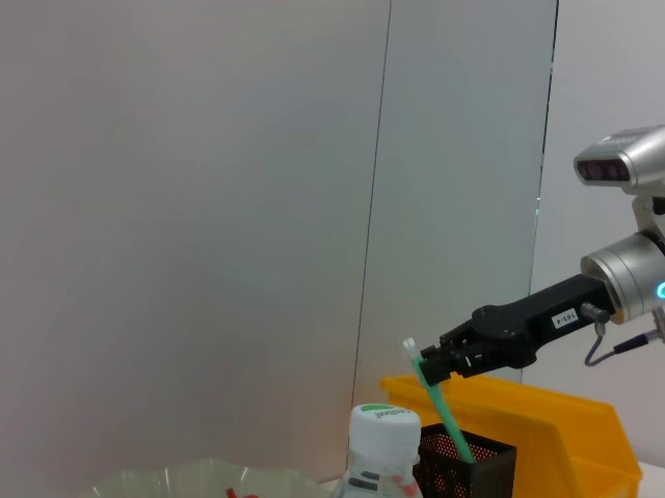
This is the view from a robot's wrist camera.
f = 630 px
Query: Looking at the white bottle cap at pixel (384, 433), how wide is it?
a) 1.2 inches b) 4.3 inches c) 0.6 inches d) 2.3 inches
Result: a)
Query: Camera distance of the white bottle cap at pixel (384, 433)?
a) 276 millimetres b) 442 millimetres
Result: a)
